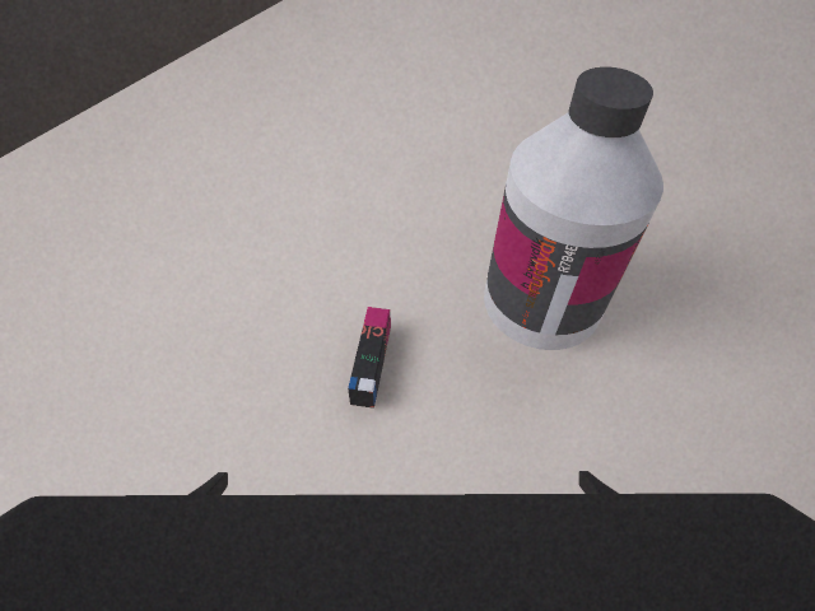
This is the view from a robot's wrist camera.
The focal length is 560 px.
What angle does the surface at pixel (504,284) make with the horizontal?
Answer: About 90°.
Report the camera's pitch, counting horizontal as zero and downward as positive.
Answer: About 53°.
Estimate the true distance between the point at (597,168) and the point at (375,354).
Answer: About 0.137 meters.
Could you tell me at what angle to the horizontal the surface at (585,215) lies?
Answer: About 52°.
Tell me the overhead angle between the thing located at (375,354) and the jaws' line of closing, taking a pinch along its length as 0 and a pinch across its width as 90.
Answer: About 81°.
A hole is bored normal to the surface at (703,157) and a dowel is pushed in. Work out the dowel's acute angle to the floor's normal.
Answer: About 0°.
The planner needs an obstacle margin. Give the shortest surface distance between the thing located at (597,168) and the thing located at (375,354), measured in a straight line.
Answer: About 0.058 meters.
